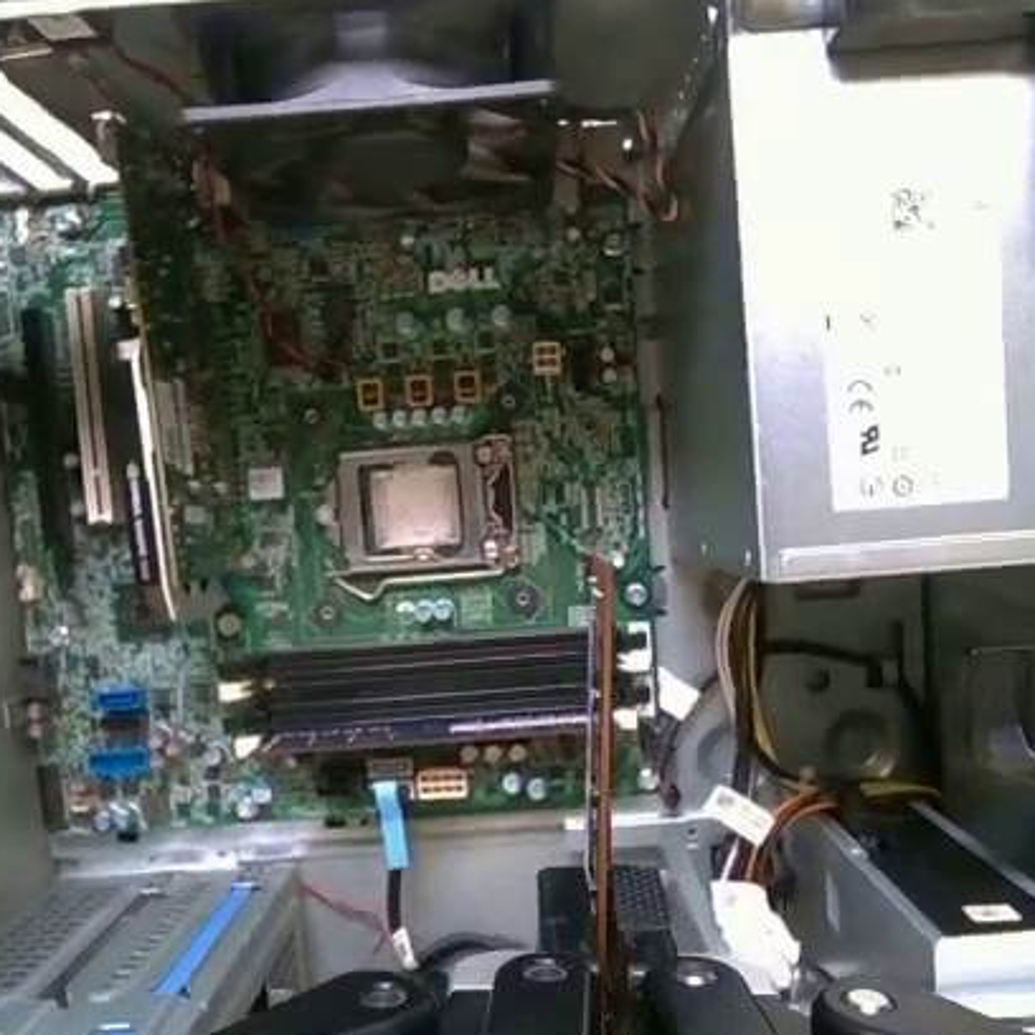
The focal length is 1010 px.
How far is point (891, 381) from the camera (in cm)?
23.8
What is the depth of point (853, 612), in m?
0.395
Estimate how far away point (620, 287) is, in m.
0.375
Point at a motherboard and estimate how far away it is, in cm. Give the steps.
Location: (320, 460)
Opposite edges: (8, 491), (644, 456)
Span in pixels = √((644 - 8)² + (491 - 456)²) = 637 px
Actual span ≈ 24.4 cm
Distance = focal length · actual span / span in pixels = 1010 · 24.4 / 637 = 38.7 cm
